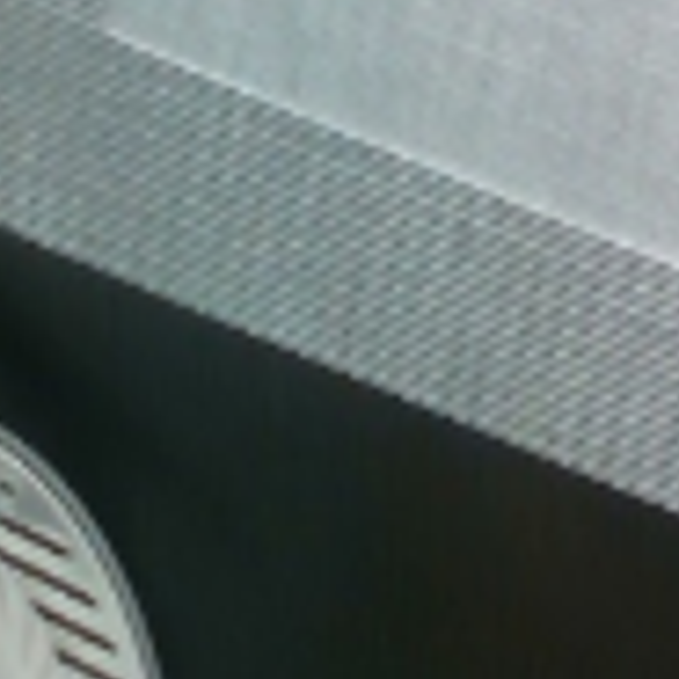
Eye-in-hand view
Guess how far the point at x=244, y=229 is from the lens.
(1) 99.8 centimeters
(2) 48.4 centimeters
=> (2) 48.4 centimeters
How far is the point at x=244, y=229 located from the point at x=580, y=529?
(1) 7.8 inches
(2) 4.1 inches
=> (2) 4.1 inches
